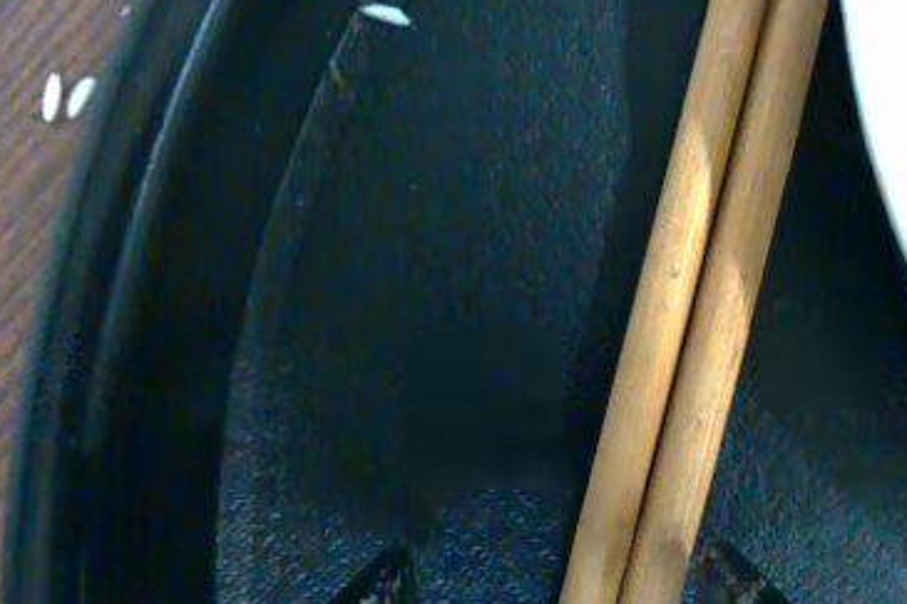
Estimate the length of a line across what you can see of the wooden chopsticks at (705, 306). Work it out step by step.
Physical size ≈ 1.5 cm
Edges: (637, 289), (751, 318)
Apparent size = √((751 - 637)² + (318 - 289)²) = 118 px
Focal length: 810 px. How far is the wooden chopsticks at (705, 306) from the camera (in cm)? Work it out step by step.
Depth = focal length · physical size / apparent size = 810 · 1.5 / 118 = 10.3 cm
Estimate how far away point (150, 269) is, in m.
0.101
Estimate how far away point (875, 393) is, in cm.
10.7
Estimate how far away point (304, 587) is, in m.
0.109
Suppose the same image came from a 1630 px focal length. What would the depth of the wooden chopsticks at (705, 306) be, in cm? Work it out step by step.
Depth = focal length · physical size / apparent size = 1630 · 1.5 / 118 = 20.7 cm
